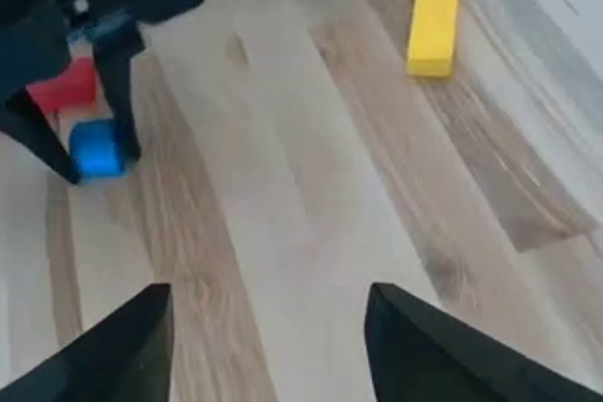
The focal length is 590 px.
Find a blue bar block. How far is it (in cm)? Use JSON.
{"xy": [92, 145], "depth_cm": 35.9}
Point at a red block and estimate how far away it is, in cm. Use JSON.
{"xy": [60, 92], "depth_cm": 40.0}
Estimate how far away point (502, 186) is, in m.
0.299
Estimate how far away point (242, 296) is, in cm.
30.4
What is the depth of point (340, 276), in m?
0.297
